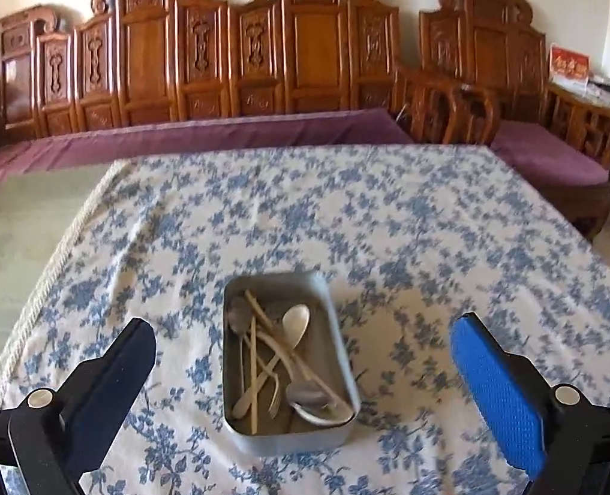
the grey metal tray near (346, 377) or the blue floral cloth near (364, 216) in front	grey metal tray
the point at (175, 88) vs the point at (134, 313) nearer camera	point at (134, 313)
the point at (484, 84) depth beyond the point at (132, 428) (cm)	107.4
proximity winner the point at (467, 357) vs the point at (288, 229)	point at (467, 357)
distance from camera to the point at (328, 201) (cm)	67.1
